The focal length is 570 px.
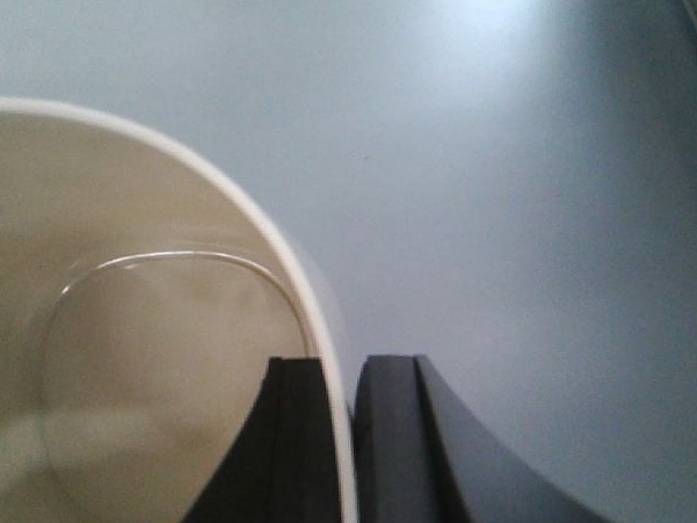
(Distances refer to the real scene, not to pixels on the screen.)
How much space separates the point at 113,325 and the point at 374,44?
131.6cm

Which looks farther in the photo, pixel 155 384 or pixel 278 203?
pixel 278 203

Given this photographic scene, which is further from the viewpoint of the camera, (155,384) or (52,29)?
(52,29)

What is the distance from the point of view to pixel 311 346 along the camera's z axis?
198mm

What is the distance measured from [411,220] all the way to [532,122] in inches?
14.04

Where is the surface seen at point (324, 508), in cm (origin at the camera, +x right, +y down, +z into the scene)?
(-0.3, 3.3, 7.9)

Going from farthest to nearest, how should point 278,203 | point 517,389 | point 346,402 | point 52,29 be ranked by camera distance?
point 52,29 > point 278,203 > point 517,389 > point 346,402

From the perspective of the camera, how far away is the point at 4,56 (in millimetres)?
1452

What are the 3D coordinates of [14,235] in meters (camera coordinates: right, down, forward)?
(-0.094, -0.007, 0.162)

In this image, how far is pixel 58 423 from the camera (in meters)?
0.191

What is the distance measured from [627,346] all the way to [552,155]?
0.416 meters

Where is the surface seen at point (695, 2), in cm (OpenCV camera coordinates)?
(81.0, -60.6, 133.0)

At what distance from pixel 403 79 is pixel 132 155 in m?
1.269

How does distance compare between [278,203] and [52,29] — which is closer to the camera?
[278,203]

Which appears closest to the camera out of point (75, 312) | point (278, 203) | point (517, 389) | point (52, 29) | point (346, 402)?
point (346, 402)

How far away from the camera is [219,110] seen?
4.394ft

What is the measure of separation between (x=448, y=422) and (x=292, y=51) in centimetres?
141.8

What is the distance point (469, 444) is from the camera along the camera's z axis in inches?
3.45

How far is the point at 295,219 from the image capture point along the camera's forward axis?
1.204 m

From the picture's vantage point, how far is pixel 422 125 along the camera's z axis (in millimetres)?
1273

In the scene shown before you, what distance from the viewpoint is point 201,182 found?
15.9 centimetres

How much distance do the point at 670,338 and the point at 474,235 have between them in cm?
38.8

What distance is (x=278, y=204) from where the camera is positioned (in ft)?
4.014
